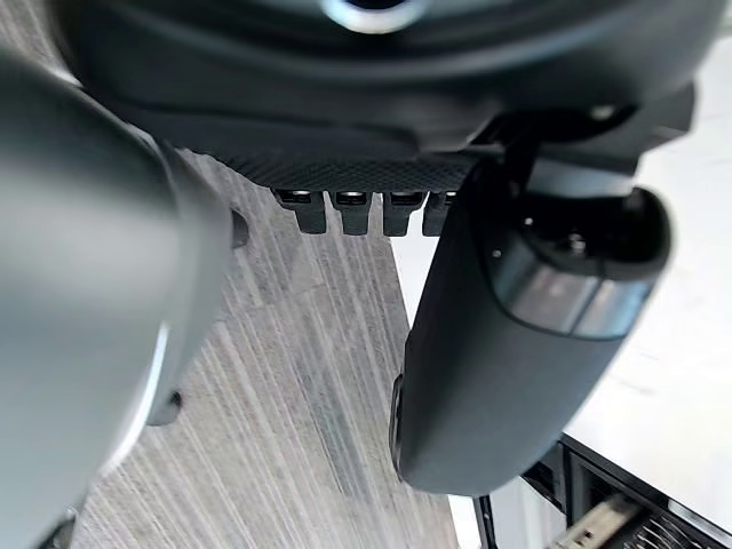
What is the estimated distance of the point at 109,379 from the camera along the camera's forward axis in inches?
2.76

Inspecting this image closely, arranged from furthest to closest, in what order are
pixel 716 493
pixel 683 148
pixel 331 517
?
pixel 331 517 → pixel 716 493 → pixel 683 148

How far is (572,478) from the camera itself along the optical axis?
1.420 ft

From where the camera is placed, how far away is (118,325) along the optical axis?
2.75 inches

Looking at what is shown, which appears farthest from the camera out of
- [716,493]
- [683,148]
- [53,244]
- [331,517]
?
[331,517]

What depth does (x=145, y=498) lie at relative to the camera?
557 mm

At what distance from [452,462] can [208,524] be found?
0.760 metres

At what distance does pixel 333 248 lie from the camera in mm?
599

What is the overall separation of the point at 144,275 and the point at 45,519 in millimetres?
53

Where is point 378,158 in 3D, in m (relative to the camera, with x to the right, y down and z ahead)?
(-0.001, -0.025, 0.063)

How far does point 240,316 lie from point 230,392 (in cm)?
13.9

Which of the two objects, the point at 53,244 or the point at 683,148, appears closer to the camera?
the point at 53,244

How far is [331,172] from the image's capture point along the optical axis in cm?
8.5

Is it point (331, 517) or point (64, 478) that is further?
point (331, 517)

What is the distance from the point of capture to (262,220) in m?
0.537

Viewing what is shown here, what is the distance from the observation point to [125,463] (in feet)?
1.745

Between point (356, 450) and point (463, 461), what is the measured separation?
73.7 centimetres

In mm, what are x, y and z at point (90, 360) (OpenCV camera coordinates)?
(-58, 13, 65)

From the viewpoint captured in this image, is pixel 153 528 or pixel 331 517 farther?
pixel 331 517

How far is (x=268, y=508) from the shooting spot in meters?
0.669

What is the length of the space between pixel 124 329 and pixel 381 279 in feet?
1.929

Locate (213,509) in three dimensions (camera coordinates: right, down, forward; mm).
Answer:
(-317, 396, 616)
